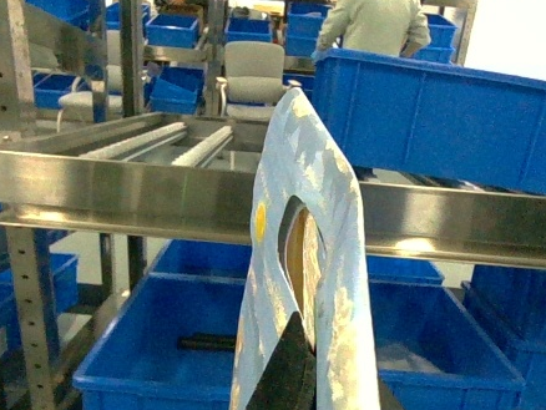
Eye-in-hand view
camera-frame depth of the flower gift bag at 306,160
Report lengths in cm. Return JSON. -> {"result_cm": 11.2}
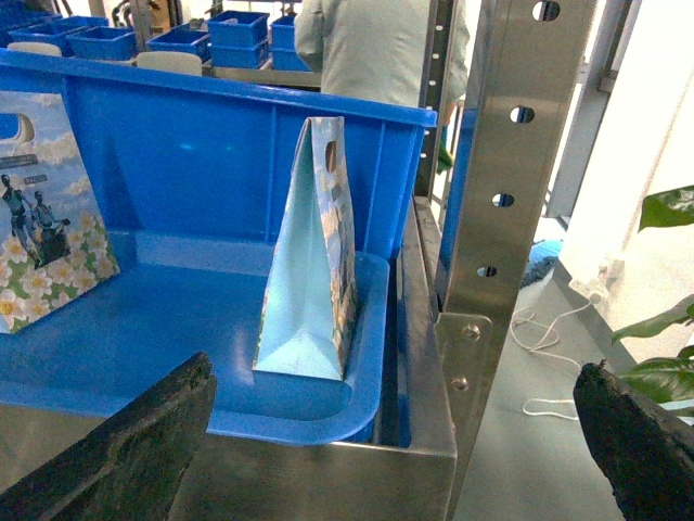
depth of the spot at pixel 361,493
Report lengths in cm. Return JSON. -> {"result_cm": 19.8}
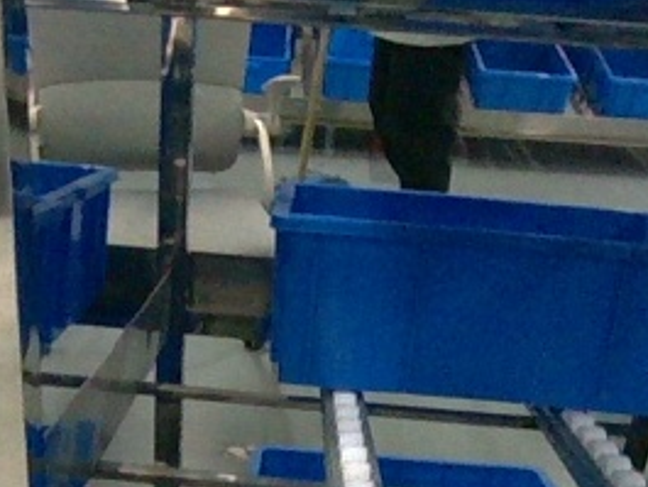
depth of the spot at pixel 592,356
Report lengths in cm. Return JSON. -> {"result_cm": 96.7}
